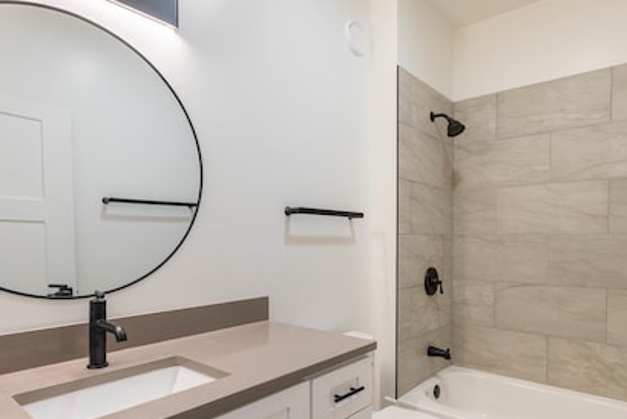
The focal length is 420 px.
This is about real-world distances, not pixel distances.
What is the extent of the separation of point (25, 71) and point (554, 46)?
8.36 ft

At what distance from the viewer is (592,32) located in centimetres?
230

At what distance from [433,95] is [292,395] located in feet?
6.79

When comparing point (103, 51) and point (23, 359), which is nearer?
point (23, 359)

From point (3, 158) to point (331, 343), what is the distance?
1034 millimetres

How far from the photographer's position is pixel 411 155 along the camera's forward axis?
7.67 feet

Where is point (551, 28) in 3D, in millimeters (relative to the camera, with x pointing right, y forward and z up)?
(1386, 2455, 1035)

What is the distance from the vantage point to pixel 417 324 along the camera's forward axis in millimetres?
2330

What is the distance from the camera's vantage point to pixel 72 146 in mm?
1267

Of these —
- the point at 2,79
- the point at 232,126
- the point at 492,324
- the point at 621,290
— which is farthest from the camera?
the point at 492,324

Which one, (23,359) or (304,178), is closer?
(23,359)

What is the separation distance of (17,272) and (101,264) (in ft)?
0.68

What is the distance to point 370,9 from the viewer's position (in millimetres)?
2419

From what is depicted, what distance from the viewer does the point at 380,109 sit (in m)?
2.33

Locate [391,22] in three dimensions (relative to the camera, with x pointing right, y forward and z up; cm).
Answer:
(43, 232, 99)

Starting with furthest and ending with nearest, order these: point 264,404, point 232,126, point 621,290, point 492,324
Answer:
point 492,324 → point 621,290 → point 232,126 → point 264,404

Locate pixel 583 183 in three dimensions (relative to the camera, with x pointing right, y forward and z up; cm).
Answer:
(151, 227, 14)

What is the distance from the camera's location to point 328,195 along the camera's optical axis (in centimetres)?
206

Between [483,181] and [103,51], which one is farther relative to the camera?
[483,181]

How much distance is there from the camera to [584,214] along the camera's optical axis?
225cm

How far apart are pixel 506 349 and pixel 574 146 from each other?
1.26 meters

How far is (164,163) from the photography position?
1459 mm

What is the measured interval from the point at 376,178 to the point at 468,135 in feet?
2.77
